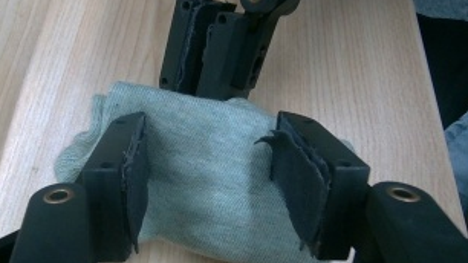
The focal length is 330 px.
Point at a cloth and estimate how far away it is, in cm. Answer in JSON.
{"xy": [216, 213], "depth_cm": 10.0}
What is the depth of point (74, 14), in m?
0.163
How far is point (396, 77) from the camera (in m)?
0.139
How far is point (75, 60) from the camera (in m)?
0.152
